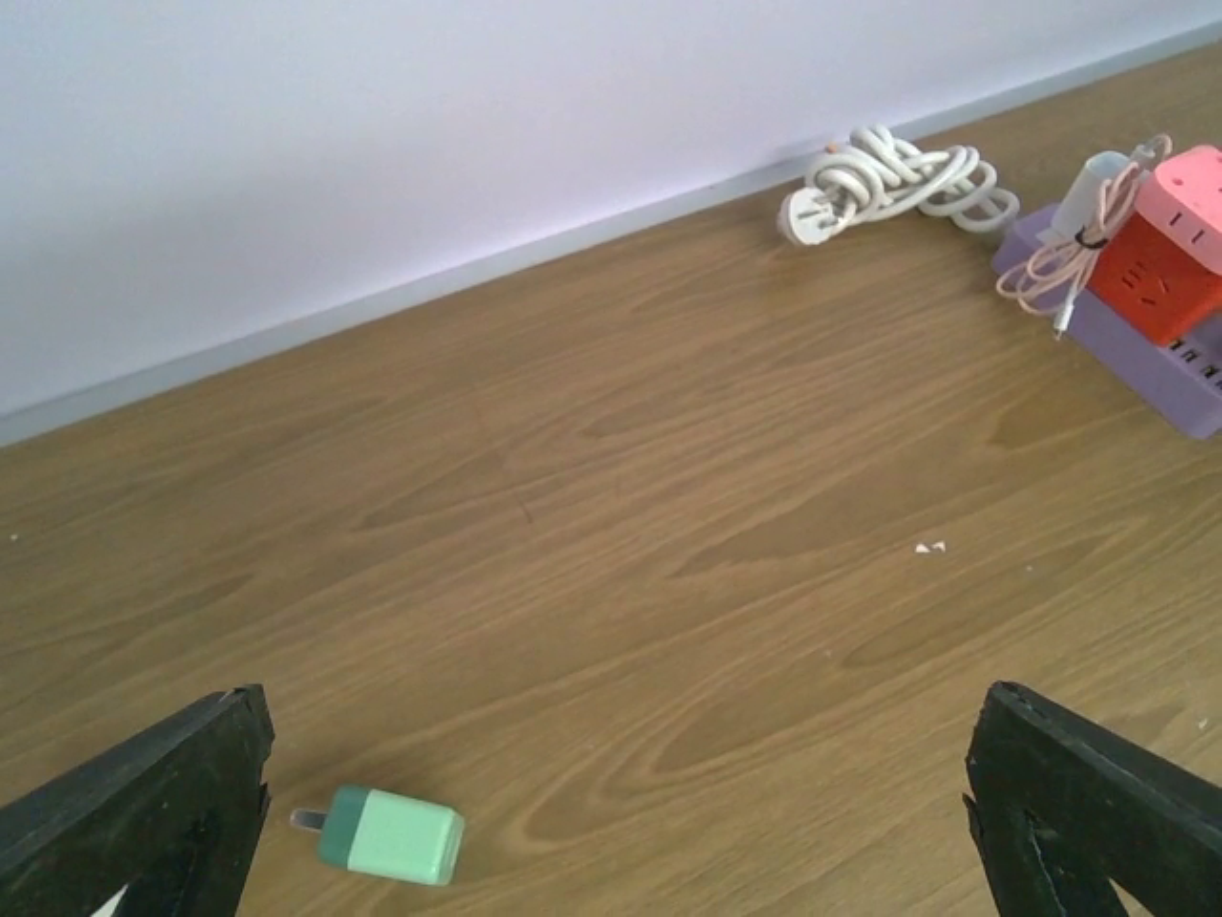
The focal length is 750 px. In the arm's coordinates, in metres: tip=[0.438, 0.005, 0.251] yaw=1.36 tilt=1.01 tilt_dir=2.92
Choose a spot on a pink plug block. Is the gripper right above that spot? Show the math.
Pink plug block: pixel (1180, 195)
Going straight down, the gripper lands at: (603, 872)
Error right in the image ≈ 0.267 m
Error up in the image ≈ 0.265 m
Image right, in the arm's axes = (cos(yaw), sin(yaw)) = (cos(1.36), sin(1.36)) = (0.209, 0.978)
Image up, in the arm's axes = (-sin(yaw), cos(yaw)) = (-0.978, 0.209)
Move = error right × image right + error up × image up = 0.267 × (0.209, 0.978) + 0.265 × (-0.978, 0.209) = (-0.203, 0.317) m
New position = tip + move = (0.438, 0.005) + (-0.203, 0.317) = (0.235, 0.322) m
Length of the move = √((-0.203)² + 0.317²) = 0.376 m
Lined up (within 0.02 m)? 0.376 ≥ 0.02, so no
